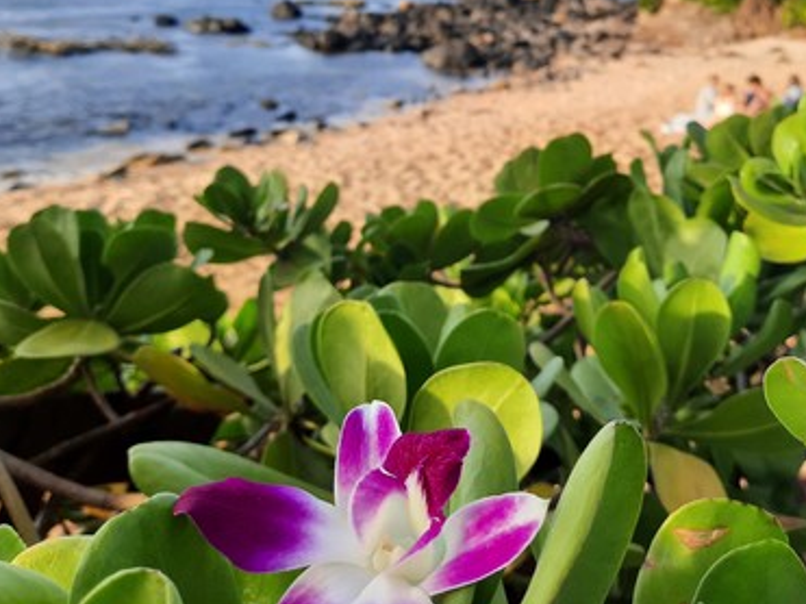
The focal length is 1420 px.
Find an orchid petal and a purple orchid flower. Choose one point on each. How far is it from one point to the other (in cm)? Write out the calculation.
Orchid petal: at (268, 524), depth ≈ 27.3 cm
Purple orchid flower: at (361, 542), depth ≈ 27.4 cm
Offset in the image plane ≈ 1.8 cm
Depth offset = 27.4 - 27.3 = 0.1 cm
Total distance = √(offset in the image plane² + depth offset²) = √(1.8² + 0.1²) = 1.8 cm
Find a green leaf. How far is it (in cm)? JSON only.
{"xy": [561, 589], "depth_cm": 27.0}
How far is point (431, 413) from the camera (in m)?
0.281
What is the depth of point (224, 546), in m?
0.273
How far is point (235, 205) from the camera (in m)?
0.323
